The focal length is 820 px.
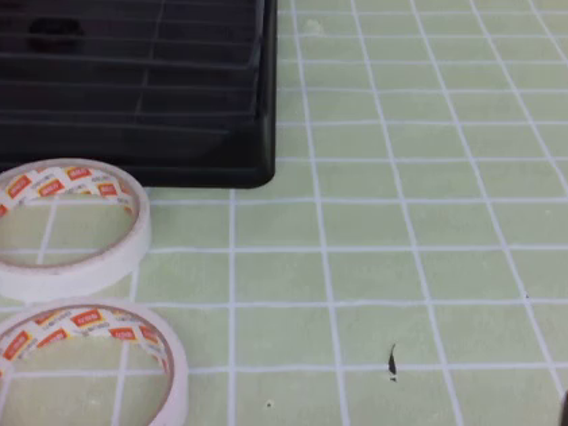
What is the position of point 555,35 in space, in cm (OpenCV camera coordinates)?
(20.6, -13.5, 62.5)

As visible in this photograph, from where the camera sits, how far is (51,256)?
1.359ft

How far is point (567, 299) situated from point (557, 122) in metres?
0.165

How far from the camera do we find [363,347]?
376mm

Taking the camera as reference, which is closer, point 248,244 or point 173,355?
point 173,355

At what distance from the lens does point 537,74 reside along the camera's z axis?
578mm

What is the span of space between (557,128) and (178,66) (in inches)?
9.59

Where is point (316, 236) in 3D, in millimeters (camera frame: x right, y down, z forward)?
(17, 13, 435)

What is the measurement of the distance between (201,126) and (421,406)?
0.650ft

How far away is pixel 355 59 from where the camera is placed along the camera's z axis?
58.4 cm

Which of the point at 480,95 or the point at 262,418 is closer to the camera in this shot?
the point at 262,418

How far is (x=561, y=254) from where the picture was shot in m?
0.431

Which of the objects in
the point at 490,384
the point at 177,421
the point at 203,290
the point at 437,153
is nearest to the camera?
the point at 177,421

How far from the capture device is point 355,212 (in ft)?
1.482

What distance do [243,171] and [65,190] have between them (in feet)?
0.321

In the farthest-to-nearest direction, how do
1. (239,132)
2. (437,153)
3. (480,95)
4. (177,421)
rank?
1. (480,95)
2. (437,153)
3. (239,132)
4. (177,421)

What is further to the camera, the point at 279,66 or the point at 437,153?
the point at 279,66

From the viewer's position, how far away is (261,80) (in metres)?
0.470

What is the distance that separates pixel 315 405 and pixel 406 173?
7.03 inches

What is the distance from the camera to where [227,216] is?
0.444 meters

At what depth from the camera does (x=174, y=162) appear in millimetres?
455

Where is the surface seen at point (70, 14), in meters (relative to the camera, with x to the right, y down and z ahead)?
(-0.148, -0.138, 0.576)

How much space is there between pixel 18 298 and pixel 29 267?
1.7 cm
